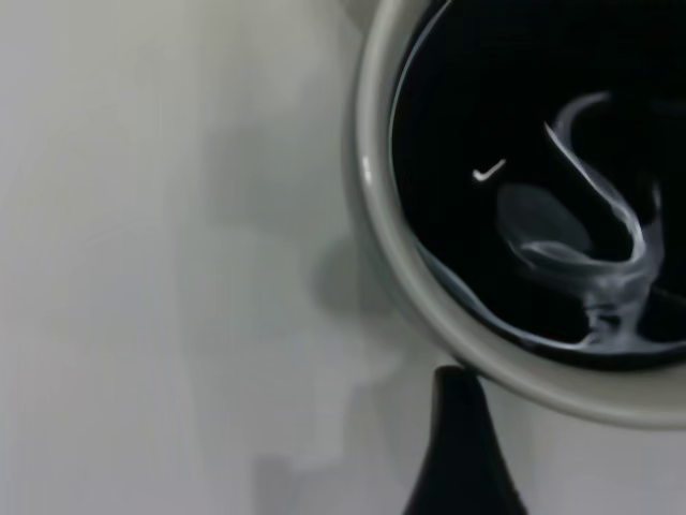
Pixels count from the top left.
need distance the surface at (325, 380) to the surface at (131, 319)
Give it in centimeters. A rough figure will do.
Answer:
6
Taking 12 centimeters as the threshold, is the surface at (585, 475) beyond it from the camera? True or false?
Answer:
true
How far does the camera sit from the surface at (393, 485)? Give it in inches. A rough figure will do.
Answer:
7
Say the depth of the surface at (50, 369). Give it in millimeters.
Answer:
189
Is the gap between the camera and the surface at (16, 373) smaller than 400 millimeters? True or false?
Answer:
true
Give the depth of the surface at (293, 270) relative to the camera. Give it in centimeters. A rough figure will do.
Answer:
18
